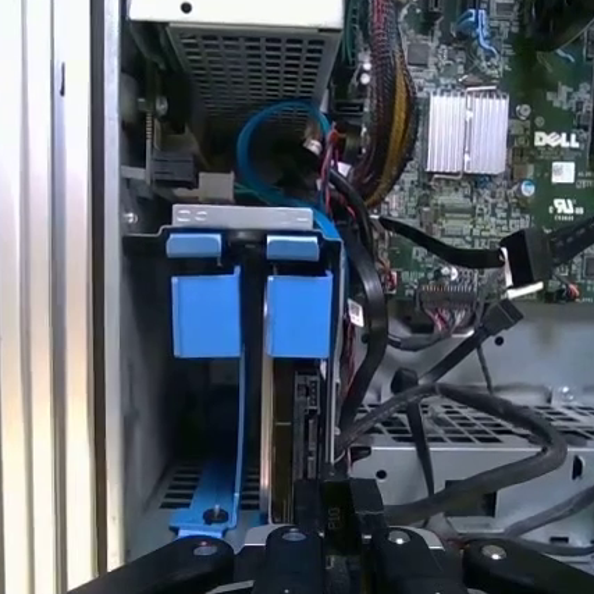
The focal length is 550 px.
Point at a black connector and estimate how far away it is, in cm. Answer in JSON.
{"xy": [529, 249], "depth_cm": 13.6}
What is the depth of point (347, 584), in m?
0.131
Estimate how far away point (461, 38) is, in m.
0.298
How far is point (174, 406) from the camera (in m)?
0.265
